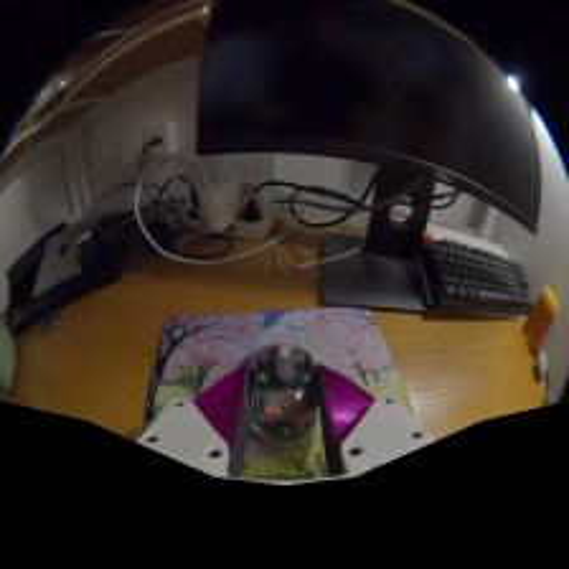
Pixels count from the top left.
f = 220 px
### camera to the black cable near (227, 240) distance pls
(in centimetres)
41.1 centimeters

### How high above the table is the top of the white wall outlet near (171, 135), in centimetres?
25.0 centimeters

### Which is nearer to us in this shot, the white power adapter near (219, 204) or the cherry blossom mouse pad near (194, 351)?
the cherry blossom mouse pad

